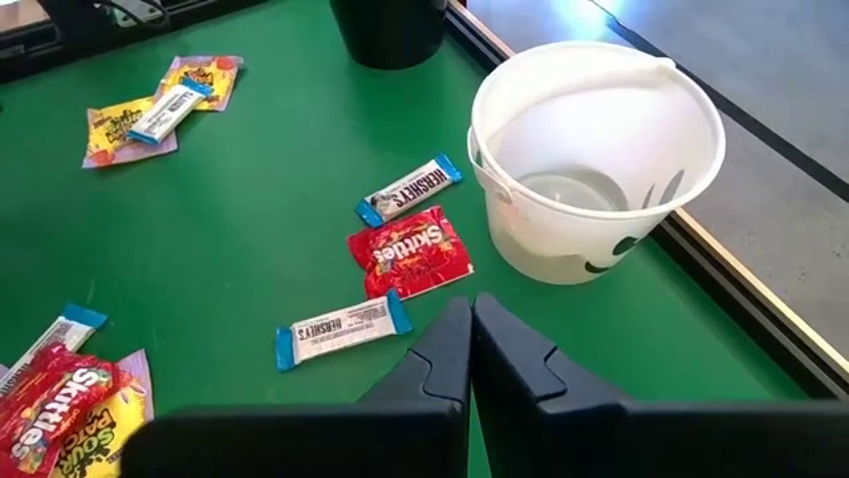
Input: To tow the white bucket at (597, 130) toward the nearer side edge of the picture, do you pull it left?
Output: no
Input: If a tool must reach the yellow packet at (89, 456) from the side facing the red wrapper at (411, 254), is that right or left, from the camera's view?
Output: right
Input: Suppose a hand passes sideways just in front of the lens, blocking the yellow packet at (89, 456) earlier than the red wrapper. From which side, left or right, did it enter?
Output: left
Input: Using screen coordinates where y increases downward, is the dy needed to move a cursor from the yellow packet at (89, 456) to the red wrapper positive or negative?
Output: negative
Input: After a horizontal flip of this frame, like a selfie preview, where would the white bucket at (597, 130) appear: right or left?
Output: left
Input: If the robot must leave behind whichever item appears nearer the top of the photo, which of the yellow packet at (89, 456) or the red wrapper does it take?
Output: the yellow packet
